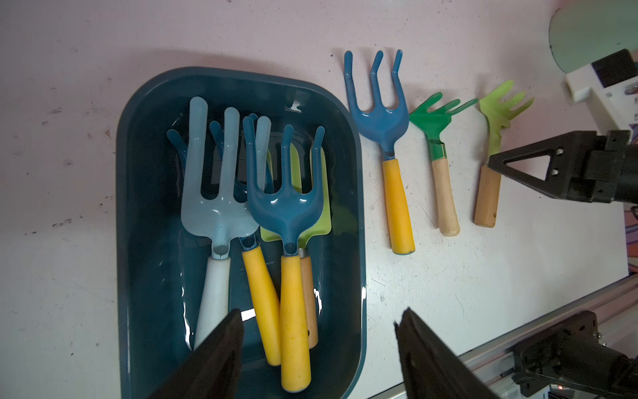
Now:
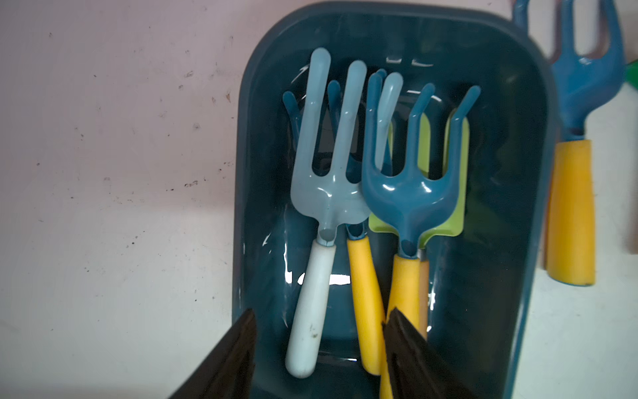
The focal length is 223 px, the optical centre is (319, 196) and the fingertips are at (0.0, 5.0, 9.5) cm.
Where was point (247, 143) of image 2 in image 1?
[128, 175]
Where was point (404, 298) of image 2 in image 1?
[290, 289]
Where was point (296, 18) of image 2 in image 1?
[172, 75]
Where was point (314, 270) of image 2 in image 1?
[212, 283]
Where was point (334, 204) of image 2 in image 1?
[226, 222]
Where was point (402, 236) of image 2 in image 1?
[286, 240]
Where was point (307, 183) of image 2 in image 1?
[197, 207]
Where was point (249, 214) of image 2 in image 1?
[137, 244]
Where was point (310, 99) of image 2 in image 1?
[193, 136]
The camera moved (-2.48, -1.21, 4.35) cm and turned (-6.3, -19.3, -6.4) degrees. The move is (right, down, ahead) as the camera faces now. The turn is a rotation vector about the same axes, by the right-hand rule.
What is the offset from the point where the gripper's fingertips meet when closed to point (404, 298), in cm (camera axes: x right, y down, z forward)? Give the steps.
Same point in image 1: (290, 289)
Lens distortion: small
With the camera's turn undone = (290, 289) rotated by (6.3, 19.3, 6.4) degrees = (357, 262)
Shift in x = 357 - 404 = -47 px
Pixels from centre = 357 - 319 = 38 px
Depth = (focal length · move right - pixels from centre · move ahead) / shift = (223 · (-2.48) - 38 · 4.35) / (-47) = (-553.04 - 165.3) / (-47) = -718.34 / (-47) = 15.3 cm
Right of the camera ≈ 5.9 cm
Down from the camera ≈ 6.6 cm
Offset = (right, down, depth) - fingertips = (5.9, 6.6, 15.3) - (0.0, 5.0, 9.5) = (5.9, 1.6, 5.8) cm
Between the fingers? no
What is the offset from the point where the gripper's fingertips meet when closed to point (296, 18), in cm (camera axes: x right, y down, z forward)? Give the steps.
Same point in image 1: (172, 75)
Lens distortion: small
With the camera's turn undone = (172, 75) rotated by (6.3, 19.3, 6.4) degrees = (271, 50)
Shift in y = 50 - 18 = 32 px
Pixels from centre = 50 - 196 = -146 px
Depth = (focal length · move down - pixels from centre · move ahead) / shift = (223 · (-1.21) - (-146) · 4.35) / 32 = (-269.83 - (-635.1)) / 32 = 365.27 / 32 = 11.4 cm
Right of the camera ≈ -1.2 cm
Down from the camera ≈ -8.5 cm
Offset = (right, down, depth) - fingertips = (-1.2, -8.5, 11.4) - (0.0, 5.0, 9.5) = (-1.2, -13.5, 1.9) cm
Between the fingers? no
